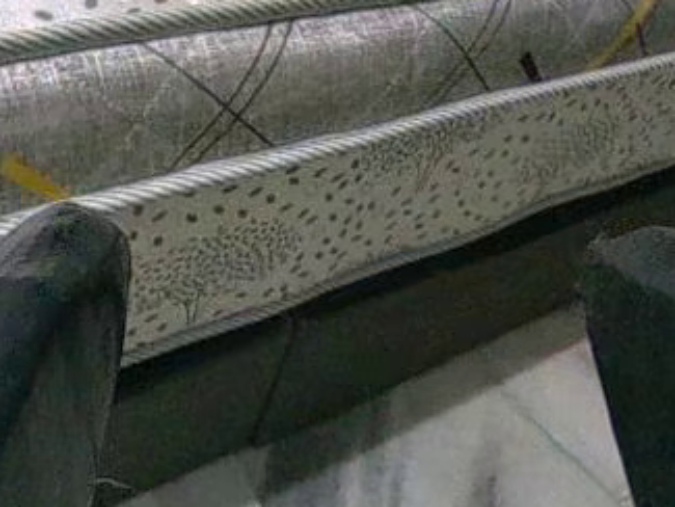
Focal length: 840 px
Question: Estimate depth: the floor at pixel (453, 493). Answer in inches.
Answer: 29.0 in.

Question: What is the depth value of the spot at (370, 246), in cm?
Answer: 52.4 cm.

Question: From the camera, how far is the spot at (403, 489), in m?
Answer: 0.725 m.

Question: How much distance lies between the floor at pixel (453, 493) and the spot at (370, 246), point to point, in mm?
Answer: 307 mm.

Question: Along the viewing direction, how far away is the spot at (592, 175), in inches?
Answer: 25.6 in.

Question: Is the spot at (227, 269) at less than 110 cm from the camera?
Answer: Yes.

